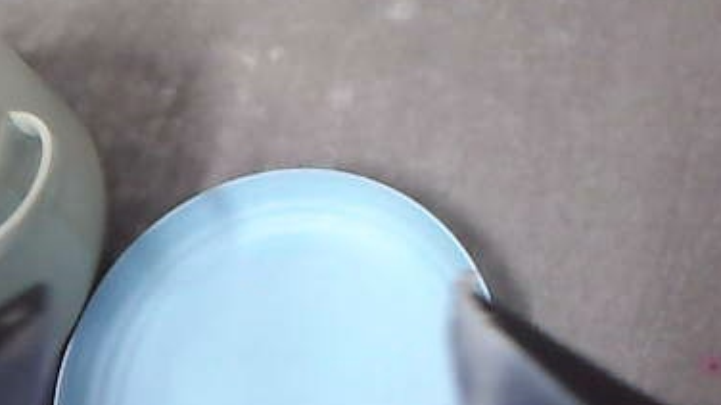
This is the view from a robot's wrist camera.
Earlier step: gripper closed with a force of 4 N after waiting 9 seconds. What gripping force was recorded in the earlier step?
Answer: 4 N
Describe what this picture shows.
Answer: A round light blue plate lies on a grey surface, with part of a pale, rounded object at the left and a dark gripper finger at the lower right.
how far is the blue plate at (x=267, y=375) in front of gripper along the direction its pointing
Answer: About 211mm.
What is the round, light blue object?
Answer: A plate
Would the jaws have to travel up or down in the wrist-cam image to be aimed directly at the blue plate at (x=267, y=375)?
Answer: Down.
